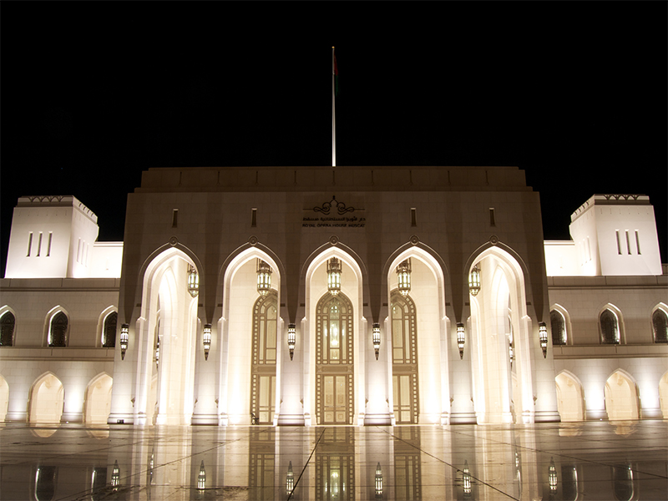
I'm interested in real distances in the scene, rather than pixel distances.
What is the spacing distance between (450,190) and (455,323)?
21.2 ft

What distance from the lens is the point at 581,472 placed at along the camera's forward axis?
736cm

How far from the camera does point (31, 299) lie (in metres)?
33.4

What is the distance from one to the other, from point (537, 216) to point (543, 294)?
3781 millimetres

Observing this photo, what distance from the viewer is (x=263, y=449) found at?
1155 centimetres

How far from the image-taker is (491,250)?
2781 cm

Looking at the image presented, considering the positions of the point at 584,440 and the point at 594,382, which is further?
the point at 594,382

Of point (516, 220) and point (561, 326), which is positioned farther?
point (561, 326)

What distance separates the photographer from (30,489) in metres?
6.19

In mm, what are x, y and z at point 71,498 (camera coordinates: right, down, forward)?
(-2574, 2427, 5680)

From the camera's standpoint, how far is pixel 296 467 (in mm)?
8258

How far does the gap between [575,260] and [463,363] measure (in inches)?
840

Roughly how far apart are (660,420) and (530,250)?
10.2 metres

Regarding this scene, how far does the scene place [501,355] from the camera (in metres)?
29.6

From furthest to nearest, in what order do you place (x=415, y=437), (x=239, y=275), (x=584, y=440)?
(x=239, y=275) → (x=415, y=437) → (x=584, y=440)

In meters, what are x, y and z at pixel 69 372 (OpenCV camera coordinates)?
(-14.84, 6.87, 32.53)

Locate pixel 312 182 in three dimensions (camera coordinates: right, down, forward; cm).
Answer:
(-106, -338, 2878)

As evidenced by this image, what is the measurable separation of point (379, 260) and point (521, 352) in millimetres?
8105

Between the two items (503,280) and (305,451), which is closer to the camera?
(305,451)

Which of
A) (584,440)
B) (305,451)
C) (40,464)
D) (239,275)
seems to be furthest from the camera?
(239,275)

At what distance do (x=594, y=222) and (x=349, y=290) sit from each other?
19.7m

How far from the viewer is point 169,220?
28062mm

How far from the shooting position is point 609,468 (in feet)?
25.3
